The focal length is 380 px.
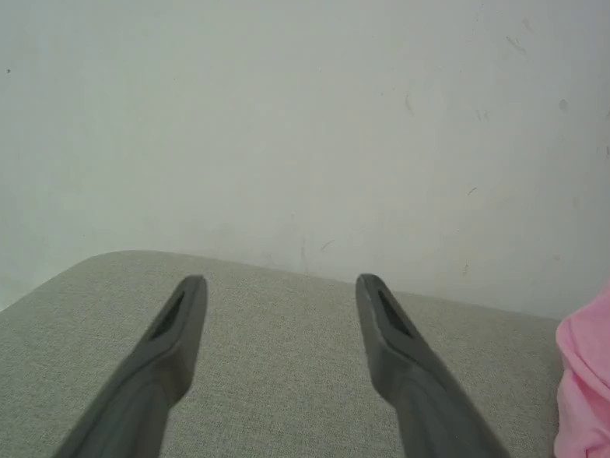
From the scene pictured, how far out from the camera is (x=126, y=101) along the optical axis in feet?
1.938

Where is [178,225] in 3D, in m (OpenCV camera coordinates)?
(-0.222, -0.005, 0.663)

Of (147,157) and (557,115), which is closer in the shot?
(557,115)

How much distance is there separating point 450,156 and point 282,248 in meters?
0.298

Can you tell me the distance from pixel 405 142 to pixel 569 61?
0.731ft

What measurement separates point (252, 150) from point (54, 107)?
0.341 m

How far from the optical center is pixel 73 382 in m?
0.287

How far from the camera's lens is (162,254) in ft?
1.750

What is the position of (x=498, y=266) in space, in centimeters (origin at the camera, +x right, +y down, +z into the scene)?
(30.1, 6.0, 60.5)

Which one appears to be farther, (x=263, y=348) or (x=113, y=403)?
(x=263, y=348)

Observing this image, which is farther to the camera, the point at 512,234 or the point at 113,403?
the point at 512,234

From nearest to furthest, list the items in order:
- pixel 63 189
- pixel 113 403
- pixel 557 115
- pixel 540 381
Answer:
pixel 113 403
pixel 540 381
pixel 557 115
pixel 63 189

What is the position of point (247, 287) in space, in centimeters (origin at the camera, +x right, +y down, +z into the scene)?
(-6.9, 6.8, 44.7)

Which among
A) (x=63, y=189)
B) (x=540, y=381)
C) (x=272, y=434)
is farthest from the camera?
(x=63, y=189)

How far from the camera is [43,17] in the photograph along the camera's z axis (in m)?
0.558

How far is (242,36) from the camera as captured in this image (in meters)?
0.531

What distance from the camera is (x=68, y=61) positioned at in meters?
0.579

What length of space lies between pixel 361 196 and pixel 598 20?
367mm

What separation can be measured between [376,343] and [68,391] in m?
0.294

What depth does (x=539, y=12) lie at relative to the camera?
0.469 meters

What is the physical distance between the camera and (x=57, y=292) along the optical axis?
42.1 centimetres

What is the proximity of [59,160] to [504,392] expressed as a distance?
2.380 ft

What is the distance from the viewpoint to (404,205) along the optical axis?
23.21 inches
